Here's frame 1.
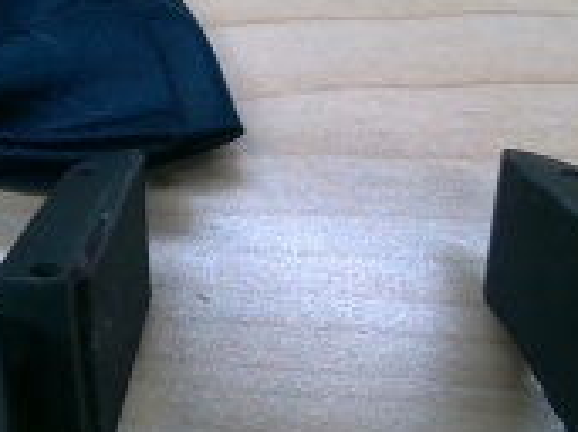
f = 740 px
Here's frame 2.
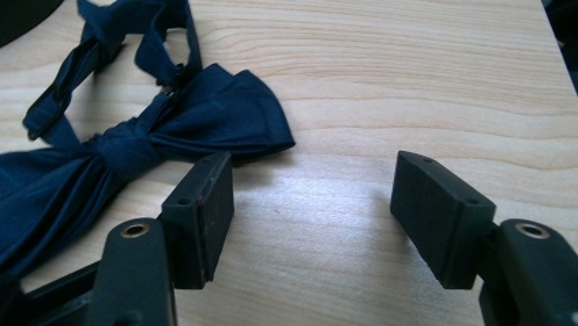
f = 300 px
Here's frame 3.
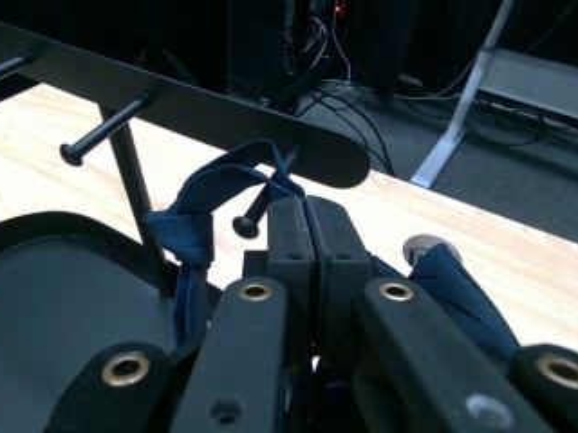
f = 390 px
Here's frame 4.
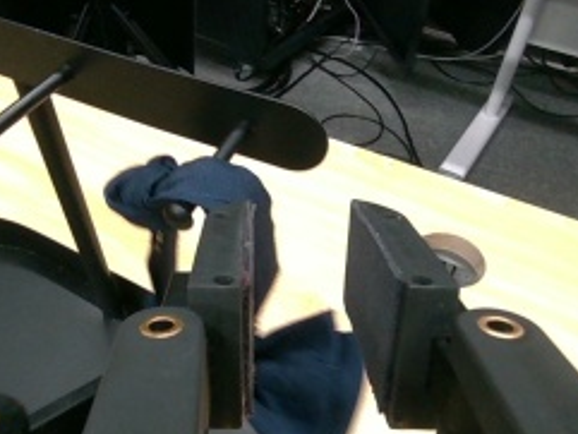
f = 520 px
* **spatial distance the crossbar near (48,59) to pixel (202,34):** 158 cm.
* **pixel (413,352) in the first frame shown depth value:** 11 cm.
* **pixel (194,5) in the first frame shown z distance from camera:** 14 cm.
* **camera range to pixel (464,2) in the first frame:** 14 cm.
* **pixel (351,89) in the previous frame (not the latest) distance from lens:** 186 cm.
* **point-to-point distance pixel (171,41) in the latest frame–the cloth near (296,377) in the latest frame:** 135 cm.
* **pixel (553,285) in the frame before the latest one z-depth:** 33 cm.
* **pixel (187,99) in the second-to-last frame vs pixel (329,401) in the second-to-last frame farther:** Pixel (187,99) in the second-to-last frame.
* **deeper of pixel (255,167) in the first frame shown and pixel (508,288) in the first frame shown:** Pixel (255,167) in the first frame shown.
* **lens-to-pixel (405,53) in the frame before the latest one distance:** 137 cm.
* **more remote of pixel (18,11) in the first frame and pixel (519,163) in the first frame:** Pixel (18,11) in the first frame.
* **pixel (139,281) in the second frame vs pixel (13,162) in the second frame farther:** Pixel (13,162) in the second frame.
